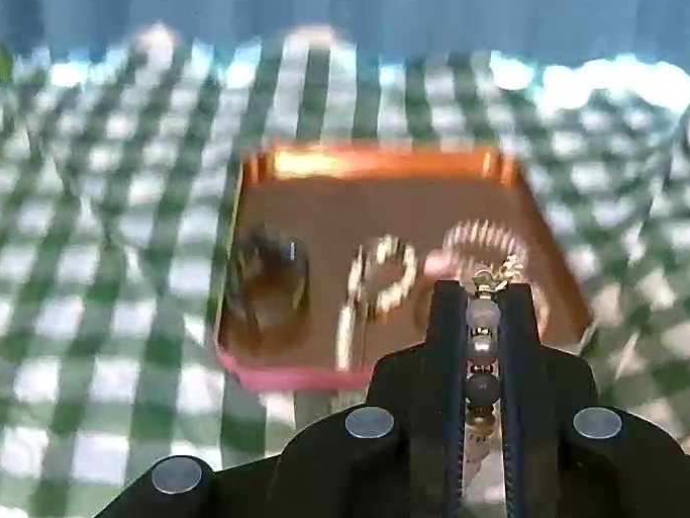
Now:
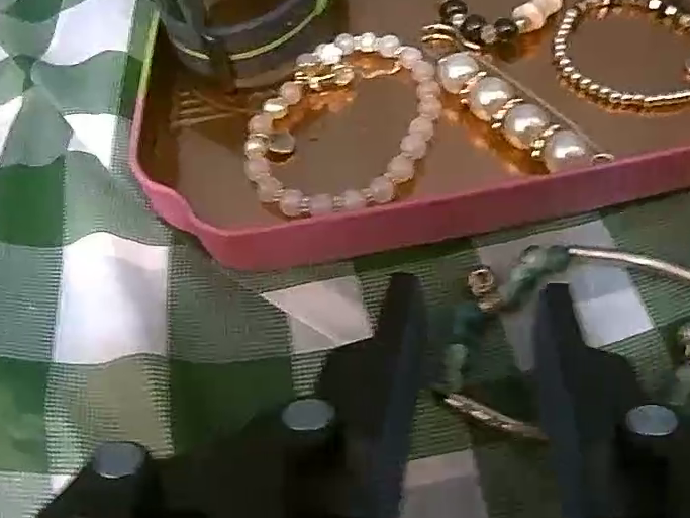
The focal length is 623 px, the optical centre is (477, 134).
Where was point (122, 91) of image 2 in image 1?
[207, 316]
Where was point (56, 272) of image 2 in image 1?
[179, 384]
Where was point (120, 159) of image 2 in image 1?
[209, 344]
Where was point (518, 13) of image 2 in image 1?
[380, 303]
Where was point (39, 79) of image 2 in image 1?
[167, 302]
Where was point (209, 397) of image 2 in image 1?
[236, 432]
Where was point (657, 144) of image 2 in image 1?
hidden
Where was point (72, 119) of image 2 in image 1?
[185, 325]
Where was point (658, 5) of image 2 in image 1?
hidden
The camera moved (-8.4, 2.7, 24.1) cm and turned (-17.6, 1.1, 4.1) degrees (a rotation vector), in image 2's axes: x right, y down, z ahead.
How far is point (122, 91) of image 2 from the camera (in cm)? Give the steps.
Match in image 1: (207, 316)
Lens distortion: too large to triangulate
Estimated depth ~ 15.5 cm
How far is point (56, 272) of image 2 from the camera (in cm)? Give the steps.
Match in image 1: (179, 384)
Lens distortion: too large to triangulate
Estimated depth ~ 12.0 cm
